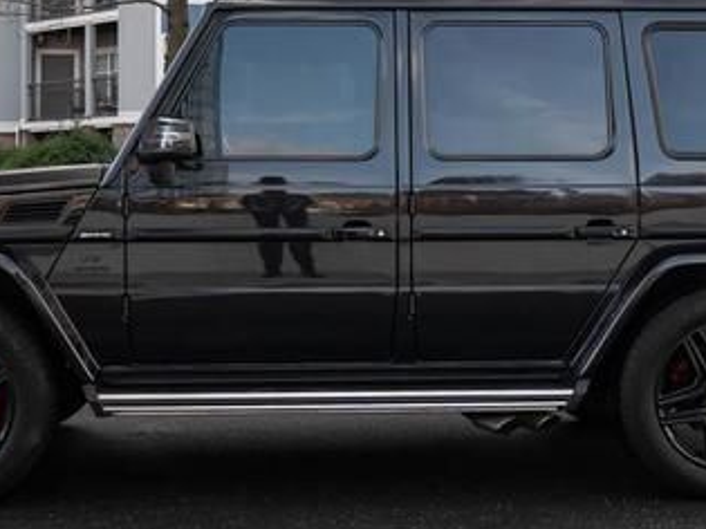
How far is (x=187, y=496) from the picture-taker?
513 cm

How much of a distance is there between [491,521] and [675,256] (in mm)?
1287

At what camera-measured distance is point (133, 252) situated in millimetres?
4606

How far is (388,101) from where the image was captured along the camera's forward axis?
4770 millimetres

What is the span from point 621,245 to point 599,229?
0.11m

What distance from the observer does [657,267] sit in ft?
15.6

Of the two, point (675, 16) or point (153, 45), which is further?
point (153, 45)

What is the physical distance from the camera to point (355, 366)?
4.80 m

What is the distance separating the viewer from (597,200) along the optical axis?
188 inches

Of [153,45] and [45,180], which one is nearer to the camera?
[45,180]

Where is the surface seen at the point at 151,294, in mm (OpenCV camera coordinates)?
(-795, 118, 4629)

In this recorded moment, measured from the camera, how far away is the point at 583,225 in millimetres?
4759

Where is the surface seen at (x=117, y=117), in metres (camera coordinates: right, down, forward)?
(-7.37, -4.60, 36.49)

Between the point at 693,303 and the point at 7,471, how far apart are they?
9.32 ft

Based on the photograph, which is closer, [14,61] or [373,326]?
[373,326]

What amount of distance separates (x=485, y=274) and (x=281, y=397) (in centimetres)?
95

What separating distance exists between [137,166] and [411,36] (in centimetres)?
124

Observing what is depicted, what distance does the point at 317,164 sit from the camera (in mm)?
4695

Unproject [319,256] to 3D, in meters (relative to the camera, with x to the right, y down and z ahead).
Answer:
(-0.13, -0.03, 4.67)

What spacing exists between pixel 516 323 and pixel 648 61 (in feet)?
4.02

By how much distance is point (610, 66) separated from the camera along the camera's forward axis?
4.90 m
